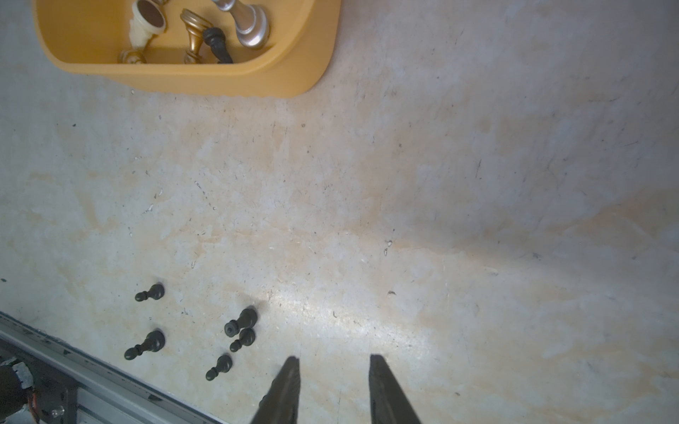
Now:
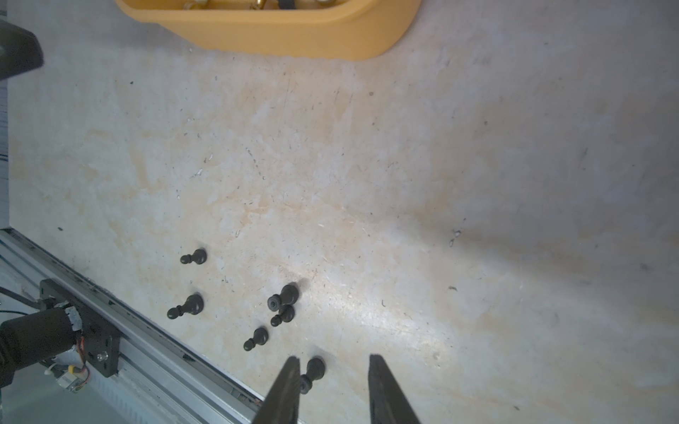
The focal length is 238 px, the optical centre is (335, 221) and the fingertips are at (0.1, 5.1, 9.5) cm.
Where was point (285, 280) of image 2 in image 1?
[244, 304]
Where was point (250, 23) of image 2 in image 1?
[183, 75]
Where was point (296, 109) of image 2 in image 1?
[238, 142]
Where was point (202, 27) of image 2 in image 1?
[138, 77]
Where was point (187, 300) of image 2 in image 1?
[147, 338]
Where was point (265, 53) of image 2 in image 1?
[204, 94]
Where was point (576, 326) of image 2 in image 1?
[493, 312]
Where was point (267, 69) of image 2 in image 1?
[208, 107]
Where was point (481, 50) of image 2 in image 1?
[389, 84]
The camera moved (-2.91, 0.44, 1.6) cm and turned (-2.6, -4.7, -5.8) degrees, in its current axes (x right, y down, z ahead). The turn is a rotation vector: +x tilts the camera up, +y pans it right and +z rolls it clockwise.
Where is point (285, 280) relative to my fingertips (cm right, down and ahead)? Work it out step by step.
Same point in image 1: (244, 304)
Lens distortion: small
Without the rotation = (244, 304) rotated by (2.6, 4.7, 5.8) degrees = (260, 282)
Parallax in x = 260 - 285 = -25 px
Pixels from centre = 260 - 335 = -75 px
Depth = (focal length * move right - pixels from centre * move ahead) / parallax = (238 * (-2.91) - (-75) * 1.6) / (-25) = (-692.58 - (-120)) / (-25) = -572.58 / (-25) = 22.9 cm
Right of the camera ≈ -4.8 cm
Down from the camera ≈ 5.3 cm
From the fingertips = (right, down, depth) - fingertips = (-4.8, 5.3, 22.9) - (0.1, 5.1, 9.5) = (-4.9, 0.2, 13.4) cm
Between the fingers? no
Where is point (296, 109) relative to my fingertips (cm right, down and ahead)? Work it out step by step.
Same point in image 1: (238, 142)
Lens distortion: small
Without the rotation = (238, 142) rotated by (2.6, 4.7, 5.8) degrees = (267, 124)
Parallax in x = 267 - 296 = -29 px
Pixels from centre = 267 - 335 = -68 px
Depth = (focal length * move right - pixels from centre * move ahead) / parallax = (238 * (-2.91) - (-68) * 1.6) / (-29) = (-692.58 - (-108.8)) / (-29) = -583.78 / (-29) = 20.1 cm
Right of the camera ≈ -3.3 cm
Down from the camera ≈ -8.8 cm
From the fingertips = (right, down, depth) - fingertips = (-3.3, -8.8, 20.1) - (0.1, 5.1, 9.5) = (-3.4, -13.9, 10.6) cm
Between the fingers? no
